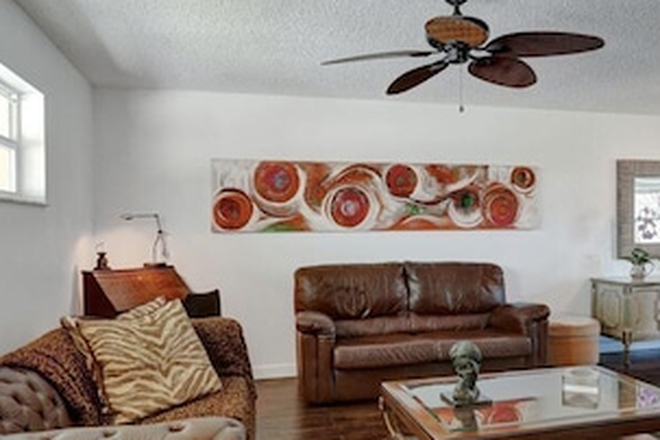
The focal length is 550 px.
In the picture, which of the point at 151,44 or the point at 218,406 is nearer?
the point at 218,406

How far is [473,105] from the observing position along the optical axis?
503 cm

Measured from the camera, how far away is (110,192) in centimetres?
458

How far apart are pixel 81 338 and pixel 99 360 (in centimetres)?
15

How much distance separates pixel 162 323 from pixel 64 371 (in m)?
0.52

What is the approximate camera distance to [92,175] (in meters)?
4.49

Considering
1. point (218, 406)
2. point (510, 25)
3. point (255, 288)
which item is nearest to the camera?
point (218, 406)

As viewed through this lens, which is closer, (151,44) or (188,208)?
(151,44)

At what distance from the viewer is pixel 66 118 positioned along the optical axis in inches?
149

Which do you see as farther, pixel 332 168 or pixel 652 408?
pixel 332 168

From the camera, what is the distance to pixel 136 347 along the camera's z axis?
258cm

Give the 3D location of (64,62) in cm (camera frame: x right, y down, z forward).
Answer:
(-170, -102, 374)

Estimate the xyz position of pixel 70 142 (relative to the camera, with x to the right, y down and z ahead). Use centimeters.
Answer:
(-172, -52, 387)

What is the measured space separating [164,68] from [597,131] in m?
4.05

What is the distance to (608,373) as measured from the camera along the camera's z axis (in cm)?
317

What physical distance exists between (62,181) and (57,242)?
40 centimetres

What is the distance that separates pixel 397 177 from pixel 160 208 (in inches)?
80.1

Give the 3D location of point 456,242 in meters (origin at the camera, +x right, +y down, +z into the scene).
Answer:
(1.19, 0.22, 5.03)

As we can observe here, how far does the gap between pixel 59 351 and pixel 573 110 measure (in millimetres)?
4755

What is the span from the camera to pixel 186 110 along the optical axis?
15.3 ft

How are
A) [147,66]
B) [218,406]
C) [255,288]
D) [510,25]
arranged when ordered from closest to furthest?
[218,406] → [510,25] → [147,66] → [255,288]

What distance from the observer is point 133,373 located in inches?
98.3

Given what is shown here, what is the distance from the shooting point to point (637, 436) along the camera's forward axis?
8.37 ft
